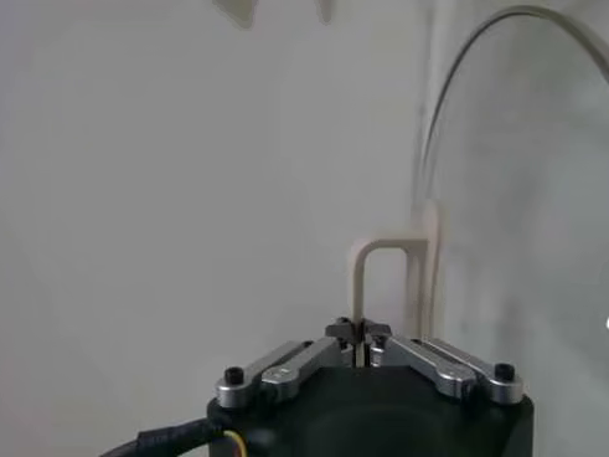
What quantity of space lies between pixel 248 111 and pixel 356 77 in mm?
160

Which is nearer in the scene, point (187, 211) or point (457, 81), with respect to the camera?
point (457, 81)

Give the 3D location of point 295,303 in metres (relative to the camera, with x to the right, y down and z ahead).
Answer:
(-0.012, 0.118, 0.645)

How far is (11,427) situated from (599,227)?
36.93 inches

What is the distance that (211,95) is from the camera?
593mm

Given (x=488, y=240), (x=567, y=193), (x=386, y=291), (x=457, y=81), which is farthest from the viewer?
(x=386, y=291)

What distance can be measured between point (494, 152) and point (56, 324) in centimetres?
71.9

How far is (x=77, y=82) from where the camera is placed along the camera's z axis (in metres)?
0.610

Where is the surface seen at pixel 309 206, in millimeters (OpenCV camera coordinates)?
(9, -32, 611)

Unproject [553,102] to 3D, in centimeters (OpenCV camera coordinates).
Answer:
(13.5, -6.8, 21.1)

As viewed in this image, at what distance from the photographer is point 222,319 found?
0.666 meters

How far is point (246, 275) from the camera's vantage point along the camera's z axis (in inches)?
25.39

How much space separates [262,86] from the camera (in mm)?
583

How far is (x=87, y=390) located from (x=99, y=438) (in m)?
0.097

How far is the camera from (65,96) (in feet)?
2.020

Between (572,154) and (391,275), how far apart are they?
17.21 inches

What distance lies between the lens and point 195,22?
0.574m

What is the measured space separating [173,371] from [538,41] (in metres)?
0.684

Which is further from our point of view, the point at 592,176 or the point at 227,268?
the point at 227,268

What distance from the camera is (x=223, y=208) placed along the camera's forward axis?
62.7 centimetres

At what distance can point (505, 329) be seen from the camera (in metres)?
0.261

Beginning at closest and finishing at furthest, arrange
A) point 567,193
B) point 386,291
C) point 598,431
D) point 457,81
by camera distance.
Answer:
point 598,431
point 567,193
point 457,81
point 386,291

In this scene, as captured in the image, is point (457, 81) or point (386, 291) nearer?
point (457, 81)
